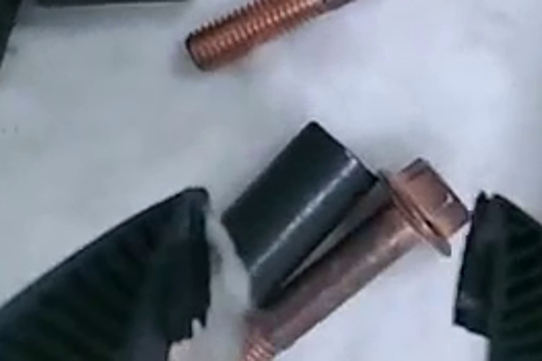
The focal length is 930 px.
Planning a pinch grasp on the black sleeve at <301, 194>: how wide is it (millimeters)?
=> 17mm
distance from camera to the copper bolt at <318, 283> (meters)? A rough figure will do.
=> 0.17m
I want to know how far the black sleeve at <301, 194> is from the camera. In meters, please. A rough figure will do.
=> 0.17m
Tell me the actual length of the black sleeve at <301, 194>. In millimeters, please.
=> 28mm
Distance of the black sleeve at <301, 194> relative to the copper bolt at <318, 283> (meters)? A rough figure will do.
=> 0.02m
